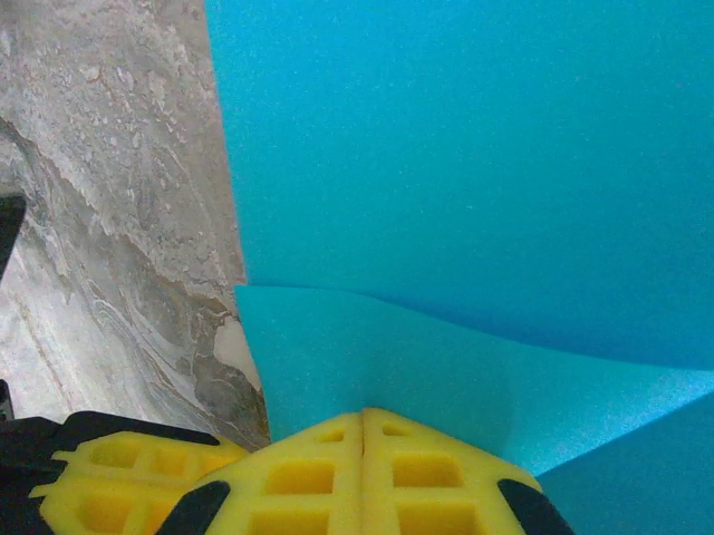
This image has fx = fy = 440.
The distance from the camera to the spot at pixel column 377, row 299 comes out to 8.5cm.
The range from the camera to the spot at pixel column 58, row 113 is 16.7cm.
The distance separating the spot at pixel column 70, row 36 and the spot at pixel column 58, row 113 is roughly 3.3cm.
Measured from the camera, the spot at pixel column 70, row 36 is 14.6cm away.
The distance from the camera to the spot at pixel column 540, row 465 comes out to 7.1cm.
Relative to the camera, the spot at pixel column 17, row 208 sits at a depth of 8.9cm.
